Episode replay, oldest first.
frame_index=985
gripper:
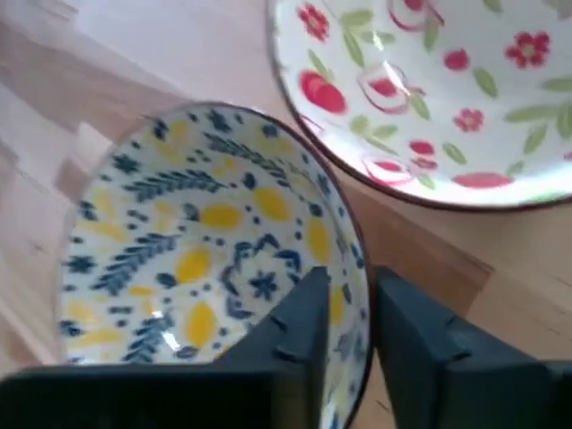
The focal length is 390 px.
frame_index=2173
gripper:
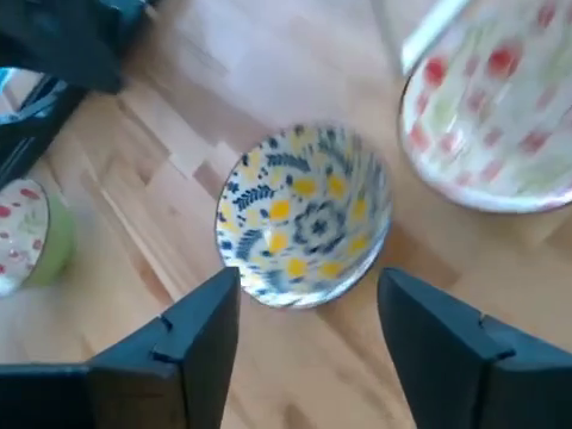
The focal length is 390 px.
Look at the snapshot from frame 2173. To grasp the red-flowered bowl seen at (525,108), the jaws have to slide right.
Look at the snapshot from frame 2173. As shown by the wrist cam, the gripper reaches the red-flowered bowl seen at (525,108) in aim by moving up.
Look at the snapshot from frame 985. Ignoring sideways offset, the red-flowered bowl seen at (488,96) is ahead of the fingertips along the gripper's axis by 1.9in.
